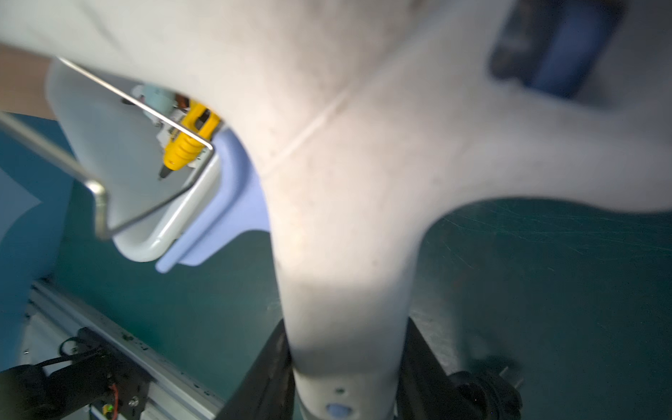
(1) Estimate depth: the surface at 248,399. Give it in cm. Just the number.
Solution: 6.5
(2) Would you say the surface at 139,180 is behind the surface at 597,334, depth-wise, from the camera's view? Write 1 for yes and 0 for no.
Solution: 1
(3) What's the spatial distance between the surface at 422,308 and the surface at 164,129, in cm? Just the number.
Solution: 39.4
